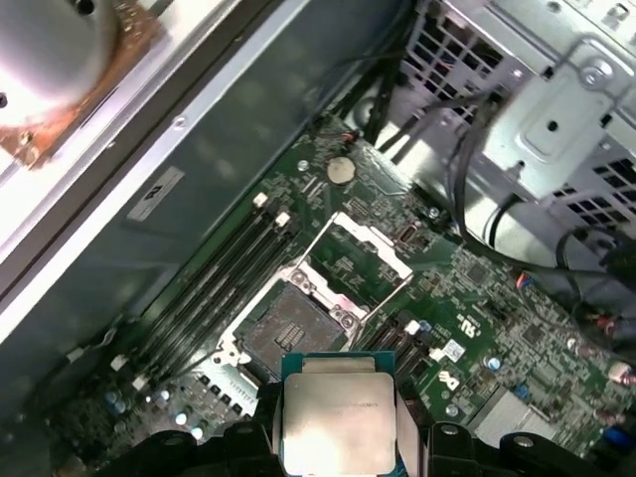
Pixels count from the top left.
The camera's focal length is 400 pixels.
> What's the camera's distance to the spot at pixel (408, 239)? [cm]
28 cm
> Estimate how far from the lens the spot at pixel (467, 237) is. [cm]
27 cm
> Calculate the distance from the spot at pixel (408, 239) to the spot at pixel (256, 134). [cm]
13 cm
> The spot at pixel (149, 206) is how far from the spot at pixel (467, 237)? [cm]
20 cm
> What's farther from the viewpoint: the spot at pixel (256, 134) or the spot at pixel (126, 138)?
the spot at pixel (256, 134)
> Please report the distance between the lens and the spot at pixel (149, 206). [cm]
18 cm
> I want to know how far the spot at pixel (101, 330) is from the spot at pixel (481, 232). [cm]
28 cm
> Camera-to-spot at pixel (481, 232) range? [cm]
30 cm
